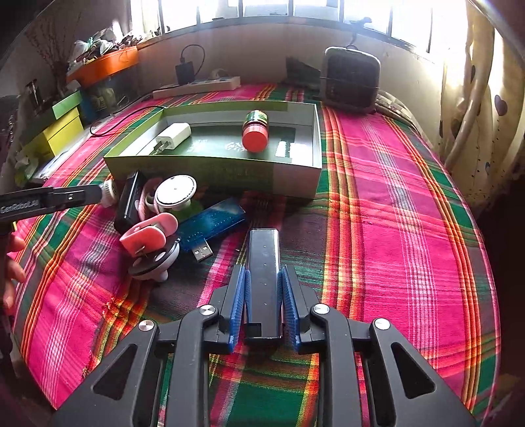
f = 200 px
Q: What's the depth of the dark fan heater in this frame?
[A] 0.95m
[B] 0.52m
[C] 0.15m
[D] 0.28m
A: D
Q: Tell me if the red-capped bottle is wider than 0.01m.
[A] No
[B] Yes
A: B
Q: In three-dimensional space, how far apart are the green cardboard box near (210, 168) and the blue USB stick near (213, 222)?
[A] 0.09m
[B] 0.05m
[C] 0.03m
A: B
